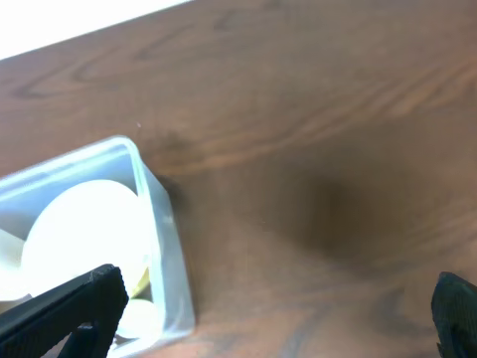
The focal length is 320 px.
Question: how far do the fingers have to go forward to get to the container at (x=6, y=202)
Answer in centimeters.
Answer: 19.3

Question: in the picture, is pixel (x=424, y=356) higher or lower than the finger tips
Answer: lower

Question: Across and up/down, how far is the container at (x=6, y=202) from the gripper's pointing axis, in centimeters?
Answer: 25.6 left, 7.6 down

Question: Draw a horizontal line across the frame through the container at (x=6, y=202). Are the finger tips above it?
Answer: no

